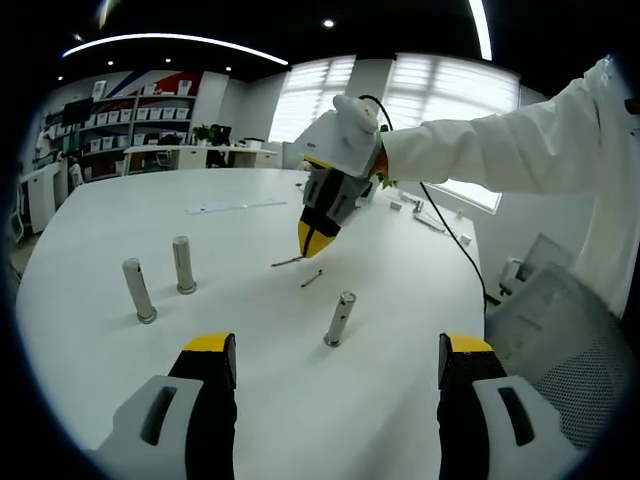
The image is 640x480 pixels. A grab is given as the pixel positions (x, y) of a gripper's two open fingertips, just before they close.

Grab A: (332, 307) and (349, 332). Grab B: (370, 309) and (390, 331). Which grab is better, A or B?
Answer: A

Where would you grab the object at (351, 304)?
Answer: [[322, 312], [357, 325]]

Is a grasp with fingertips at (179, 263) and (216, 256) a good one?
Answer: No

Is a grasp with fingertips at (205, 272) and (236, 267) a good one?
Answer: No

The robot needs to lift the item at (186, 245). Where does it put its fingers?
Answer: [[165, 264], [202, 262]]

